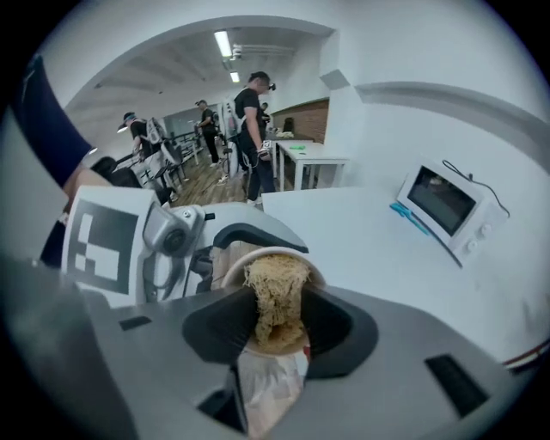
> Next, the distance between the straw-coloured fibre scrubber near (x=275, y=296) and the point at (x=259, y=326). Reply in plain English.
roughly 3.0 cm
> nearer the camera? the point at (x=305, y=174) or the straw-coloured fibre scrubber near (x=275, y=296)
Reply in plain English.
The straw-coloured fibre scrubber near (x=275, y=296), by the look of it.
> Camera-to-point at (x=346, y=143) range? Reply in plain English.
Looks like 115.0 cm.
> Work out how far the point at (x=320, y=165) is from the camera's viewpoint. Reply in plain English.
That's 173.7 cm.
